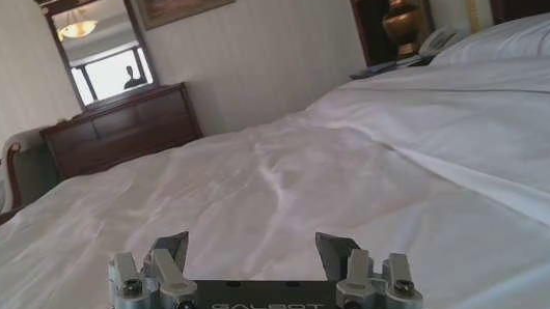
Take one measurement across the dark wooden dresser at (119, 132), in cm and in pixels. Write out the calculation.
Physical size ≈ 113.0 cm
Opposite edges: (53, 156), (192, 107)
Apparent size = √((192 − 53)² + (156 − 107)²) = 147 px
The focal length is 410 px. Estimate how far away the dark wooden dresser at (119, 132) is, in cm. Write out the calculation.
Depth = focal length × physical size / apparent size = 410 × 113.0 / 147 = 315.2 cm
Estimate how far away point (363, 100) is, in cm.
105.9
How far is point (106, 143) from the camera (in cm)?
310.6
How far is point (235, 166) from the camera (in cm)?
107.9
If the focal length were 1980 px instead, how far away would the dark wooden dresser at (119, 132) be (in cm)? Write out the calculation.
Depth = focal length × physical size / apparent size = 1980 × 113.0 / 147 = 1522.0 cm
